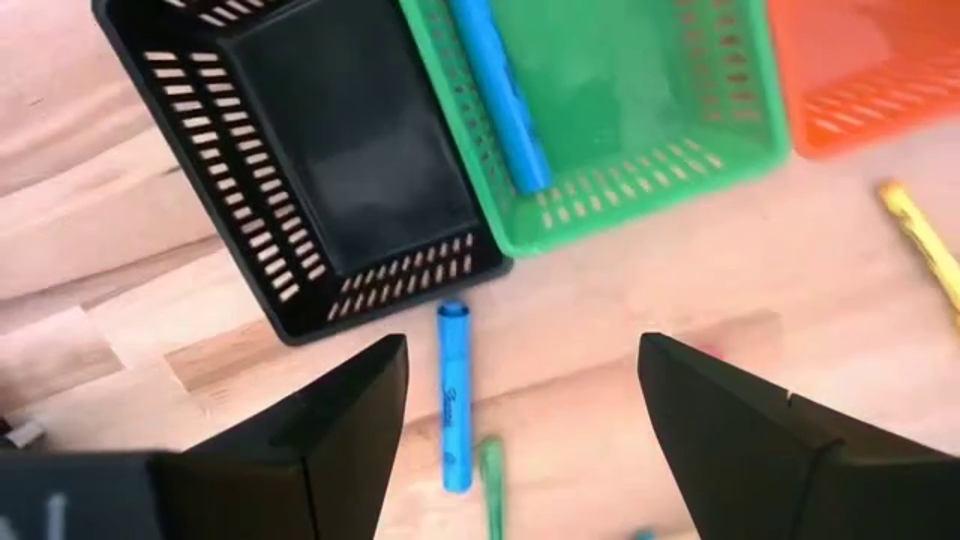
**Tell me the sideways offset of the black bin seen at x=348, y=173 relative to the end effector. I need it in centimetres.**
7.9 cm to the left.

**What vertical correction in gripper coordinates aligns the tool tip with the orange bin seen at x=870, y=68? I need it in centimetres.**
6.8 cm up.

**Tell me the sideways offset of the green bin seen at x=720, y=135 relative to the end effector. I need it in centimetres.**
9.0 cm to the right.

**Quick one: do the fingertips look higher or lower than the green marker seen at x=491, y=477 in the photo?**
Higher.

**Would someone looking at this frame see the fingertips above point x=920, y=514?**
Yes.

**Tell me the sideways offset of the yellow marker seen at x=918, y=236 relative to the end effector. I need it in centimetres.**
19.9 cm to the right.

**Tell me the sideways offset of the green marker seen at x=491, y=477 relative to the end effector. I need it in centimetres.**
0.6 cm to the left.

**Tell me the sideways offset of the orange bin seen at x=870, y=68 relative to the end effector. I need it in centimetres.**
15.9 cm to the right.

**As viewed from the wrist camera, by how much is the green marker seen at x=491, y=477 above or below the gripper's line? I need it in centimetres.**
16.7 cm down.

